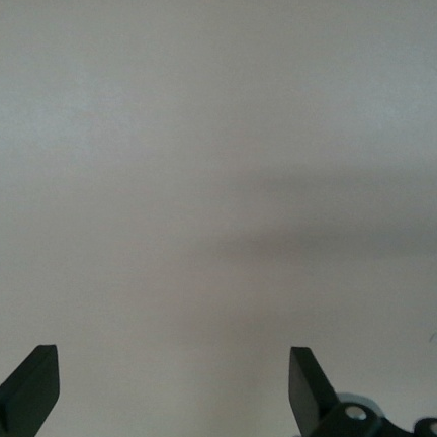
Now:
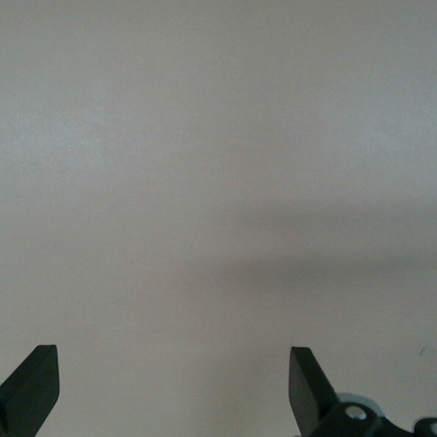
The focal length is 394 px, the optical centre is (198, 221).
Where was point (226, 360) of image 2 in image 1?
[227, 353]
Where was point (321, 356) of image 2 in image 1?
[324, 348]
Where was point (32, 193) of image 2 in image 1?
[16, 187]
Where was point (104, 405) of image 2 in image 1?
[104, 400]
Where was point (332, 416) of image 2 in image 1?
on the gripper
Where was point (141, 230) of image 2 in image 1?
[132, 222]
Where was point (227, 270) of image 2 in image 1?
[225, 261]
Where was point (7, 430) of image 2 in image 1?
on the gripper
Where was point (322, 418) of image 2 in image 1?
on the gripper
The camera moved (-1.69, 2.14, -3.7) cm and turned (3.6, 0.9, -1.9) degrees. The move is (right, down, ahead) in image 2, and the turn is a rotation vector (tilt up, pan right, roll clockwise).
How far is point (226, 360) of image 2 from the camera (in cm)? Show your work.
Match in image 1: (227, 353)
Lens distortion: small
Corrected for the turn = (227, 353) rotated by (-3.6, -0.9, 1.9) degrees = (216, 382)
Disparity in y = 382 − 360 = 22 px
Pixels from centre = 382 − 221 = 161 px
Depth = (focal length × move down − pixels from centre × move ahead) / disparity = (394 × 2.14 − 161 × (-3.7)) / 22 = (843.16 − (-595.7)) / 22 = 1438.86 / 22 = 65.4 cm
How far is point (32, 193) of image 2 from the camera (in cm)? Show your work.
Match in image 1: (16, 187)
Lens distortion: small
Corrected for the turn = (16, 187) rotated by (-3.6, -0.9, 1.9) degrees = (10, 206)
Disparity in x = 10 − 32 = -22 px
Pixels from centre = 10 − 198 = -188 px
Depth = (focal length × move right − pixels from centre × move ahead) / disparity = (394 × (-1.69) − (-188) × (-3.7)) / (-22) = (-665.86 − 695.6) / (-22) = -1361.46 / (-22) = 61.9 cm
